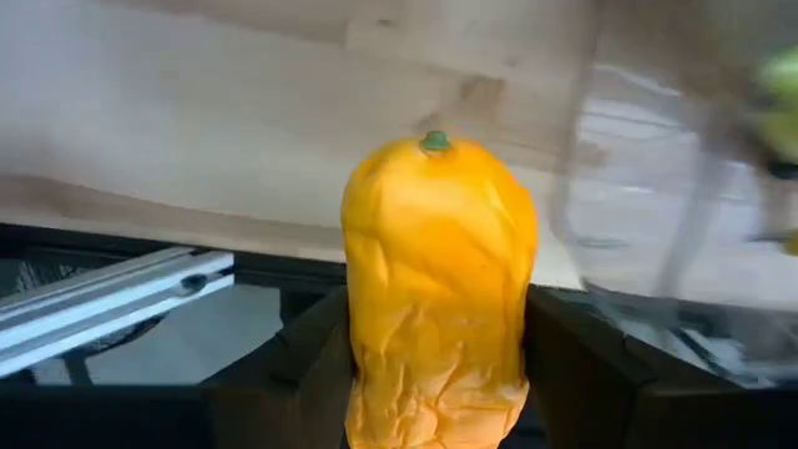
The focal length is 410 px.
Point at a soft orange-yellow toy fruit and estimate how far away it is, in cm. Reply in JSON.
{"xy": [437, 263], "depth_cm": 8.2}
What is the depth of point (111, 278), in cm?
17.3
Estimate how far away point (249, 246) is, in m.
0.200
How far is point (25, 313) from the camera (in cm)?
14.8
